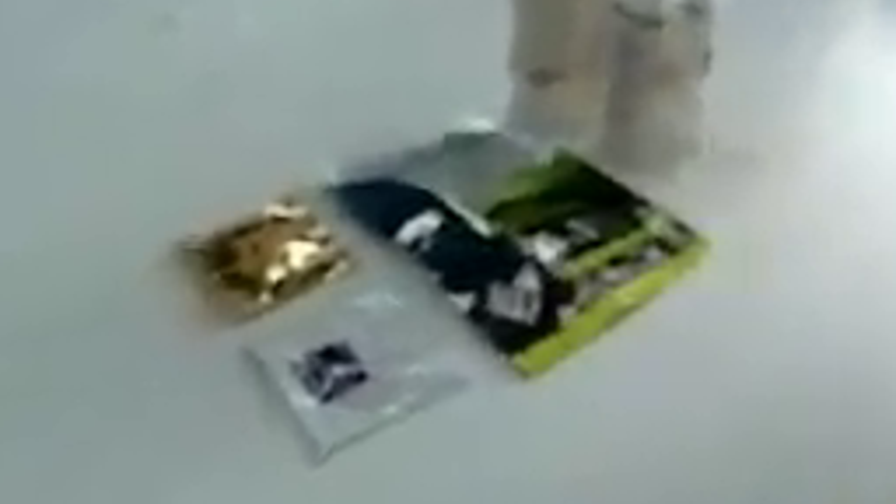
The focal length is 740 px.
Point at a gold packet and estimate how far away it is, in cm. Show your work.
Pixel: (281, 253)
Opposite edges: (203, 286), (329, 231)
Span in pixels = sqrt((329 - 203)^2 + (286 - 231)^2) = 137 px
Actual span ≈ 6.1 cm
Distance from the camera = focal length * actual span / span in pixels = 740 * 6.1 / 137 = 32.9 cm
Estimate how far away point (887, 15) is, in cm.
55.7
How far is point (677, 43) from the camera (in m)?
0.327
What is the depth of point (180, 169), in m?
0.390
